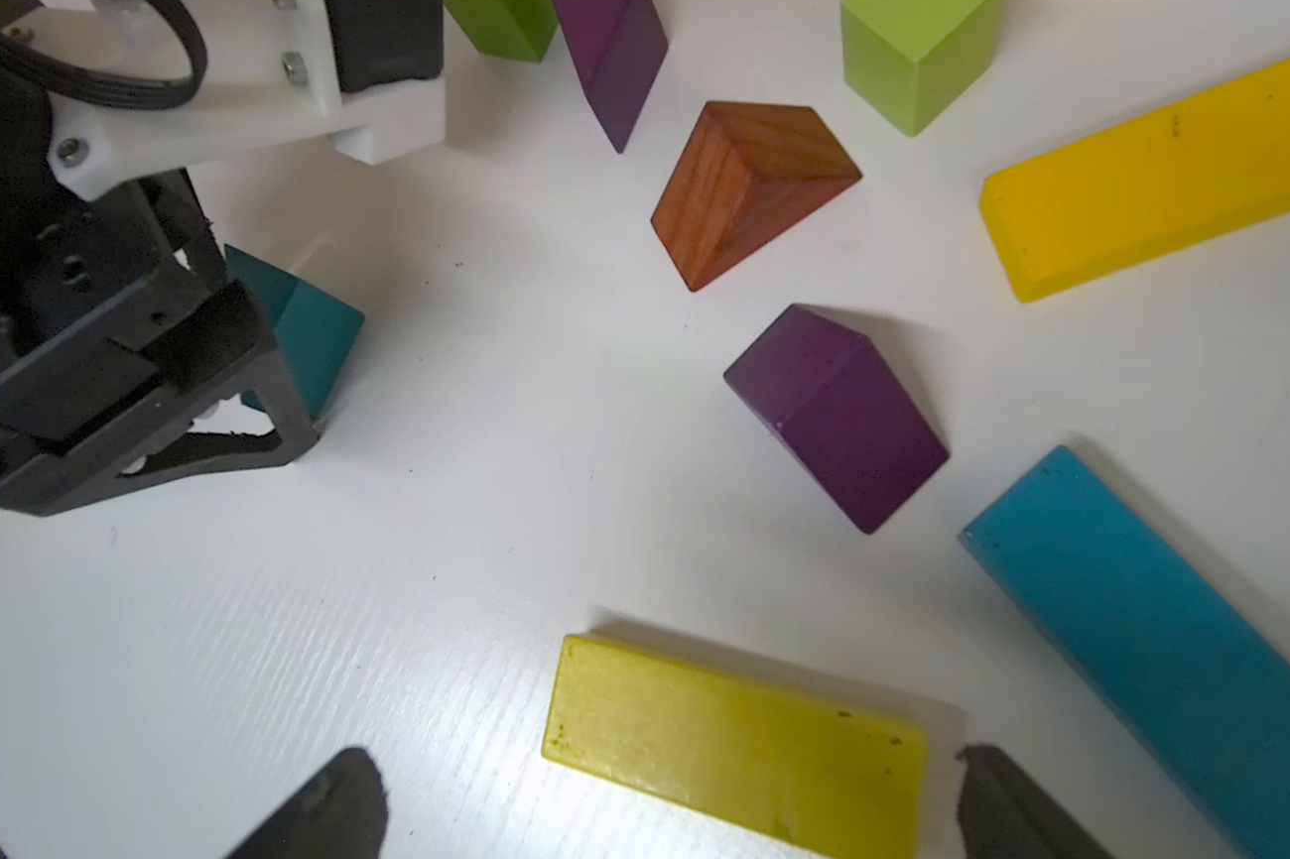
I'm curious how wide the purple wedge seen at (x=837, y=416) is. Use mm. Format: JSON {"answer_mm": 30}
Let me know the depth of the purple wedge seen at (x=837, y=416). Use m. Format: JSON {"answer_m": 0.157}
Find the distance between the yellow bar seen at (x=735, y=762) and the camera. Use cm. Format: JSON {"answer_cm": 15.5}
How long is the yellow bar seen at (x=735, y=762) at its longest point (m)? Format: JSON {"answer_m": 0.088}
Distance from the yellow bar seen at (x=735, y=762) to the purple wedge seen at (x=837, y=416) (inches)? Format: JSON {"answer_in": 3.1}
